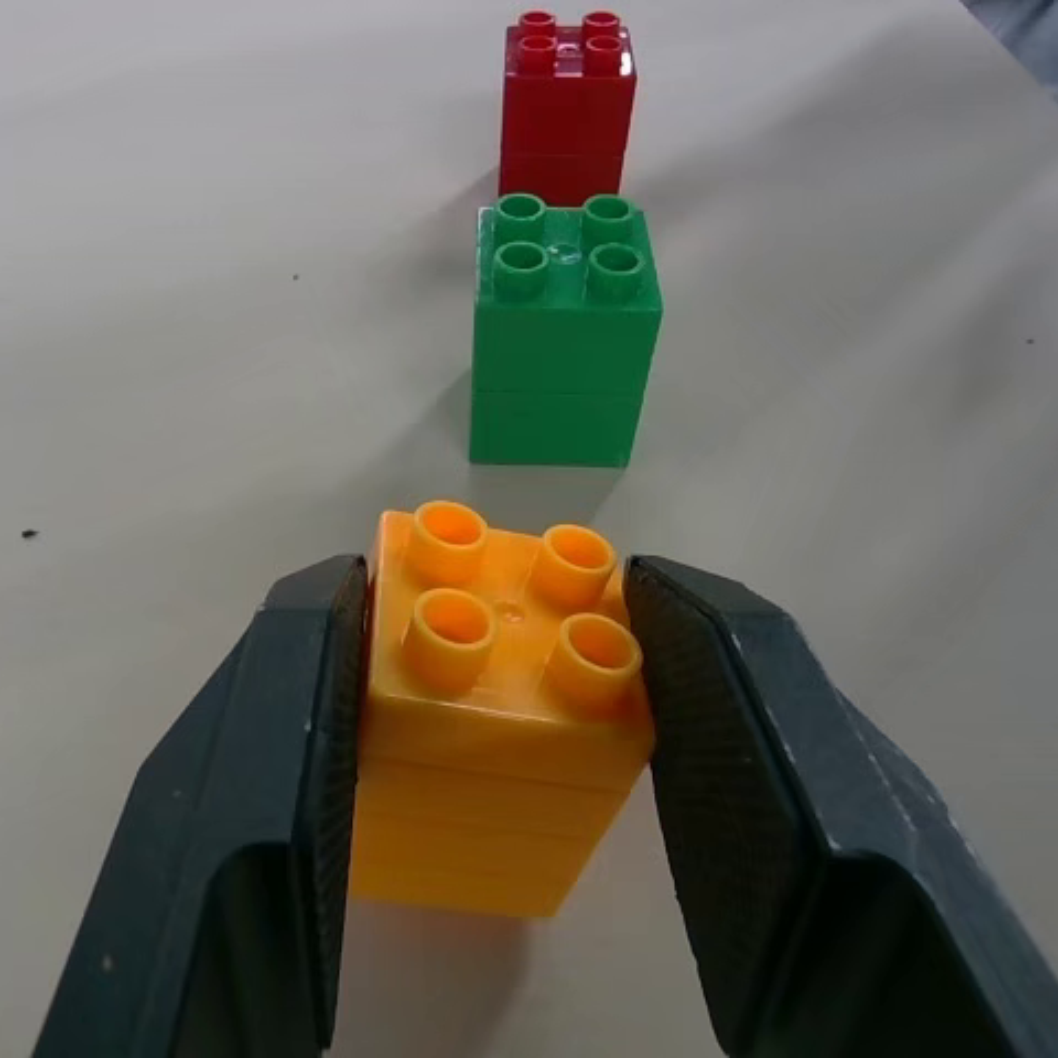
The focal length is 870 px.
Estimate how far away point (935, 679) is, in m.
0.131
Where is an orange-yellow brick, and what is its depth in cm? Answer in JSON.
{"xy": [497, 719], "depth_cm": 8.8}
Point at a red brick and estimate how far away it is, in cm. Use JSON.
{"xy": [567, 100], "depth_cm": 20.4}
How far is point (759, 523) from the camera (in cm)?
15.6
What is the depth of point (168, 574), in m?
0.153
